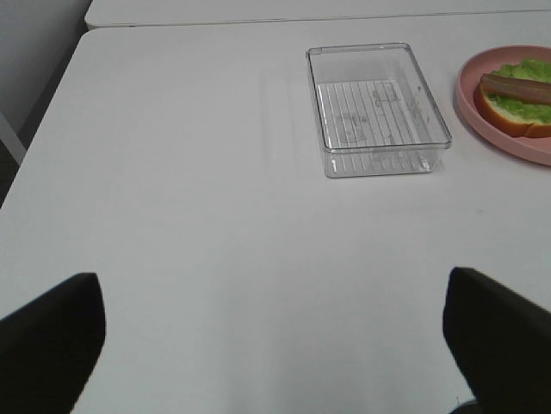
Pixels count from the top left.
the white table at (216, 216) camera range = 445 millimetres
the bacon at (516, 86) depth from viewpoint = 512 millimetres
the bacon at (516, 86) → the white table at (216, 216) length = 387 millimetres
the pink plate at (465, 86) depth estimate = 556 millimetres
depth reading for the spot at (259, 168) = 489 millimetres
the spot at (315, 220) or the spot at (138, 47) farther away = the spot at (138, 47)
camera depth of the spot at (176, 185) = 475 millimetres
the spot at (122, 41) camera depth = 667 millimetres
